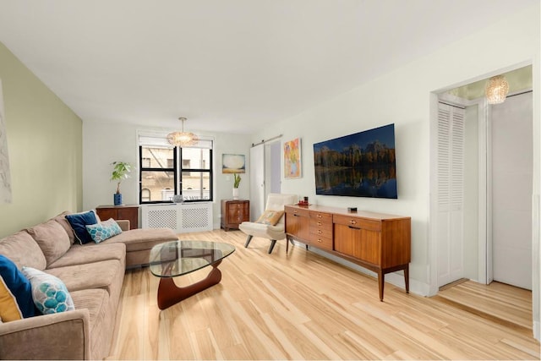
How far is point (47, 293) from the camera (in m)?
1.40
